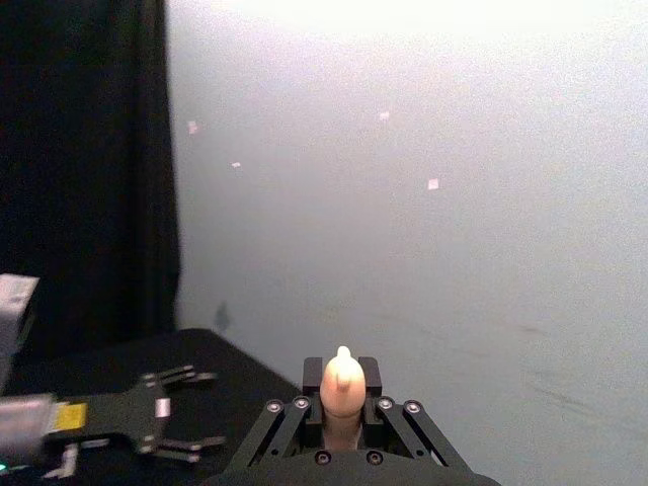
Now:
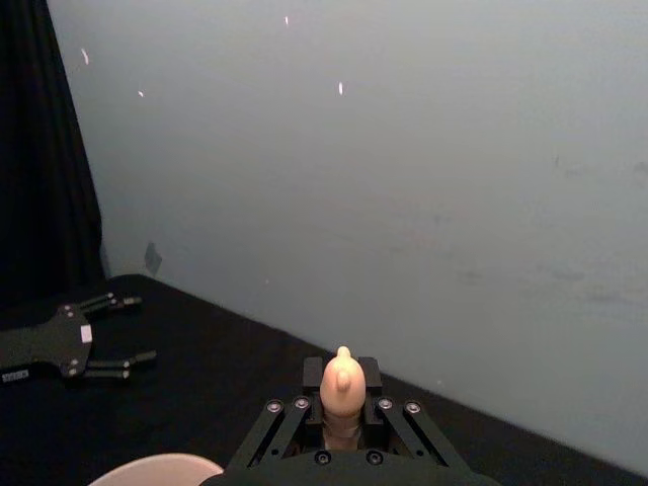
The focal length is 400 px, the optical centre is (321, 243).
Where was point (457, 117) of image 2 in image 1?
[556, 230]
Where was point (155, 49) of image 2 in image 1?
[254, 128]
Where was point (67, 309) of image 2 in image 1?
[148, 378]
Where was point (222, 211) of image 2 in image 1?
[296, 284]
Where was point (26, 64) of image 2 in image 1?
[143, 131]
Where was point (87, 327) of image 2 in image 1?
[164, 401]
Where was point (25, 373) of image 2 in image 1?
[105, 441]
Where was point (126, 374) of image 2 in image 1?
[192, 458]
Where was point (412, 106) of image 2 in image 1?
[506, 212]
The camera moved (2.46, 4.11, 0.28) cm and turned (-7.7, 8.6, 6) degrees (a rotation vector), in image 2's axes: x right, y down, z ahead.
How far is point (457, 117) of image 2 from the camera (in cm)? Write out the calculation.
In image 1: (556, 230)
Lens distortion: small
Without the rotation = (556, 230) rotated by (7.7, -8.6, -6) degrees = (479, 158)
Disparity in y = 158 - 117 = 41 px
Pixels from centre = 158 - 243 = -85 px
Depth = (focal length * move down - pixels from centre * move ahead) / disparity = (400 * 4.11 - (-85) * 0.28) / 41 = (1644 - (-23.8)) / 41 = 1667.8 / 41 = 40.7 cm
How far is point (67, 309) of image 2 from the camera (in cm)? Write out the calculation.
In image 1: (148, 378)
Lens distortion: small
Without the rotation = (148, 378) rotated by (7.7, -8.6, -6) degrees = (93, 349)
Disparity in y = 349 - 309 = 40 px
Pixels from centre = 349 - 243 = 106 px
Depth = (focal length * move down - pixels from centre * move ahead) / disparity = (400 * 4.11 - 106 * 0.28) / 40 = (1644 - 29.68) / 40 = 1614.32 / 40 = 40.4 cm
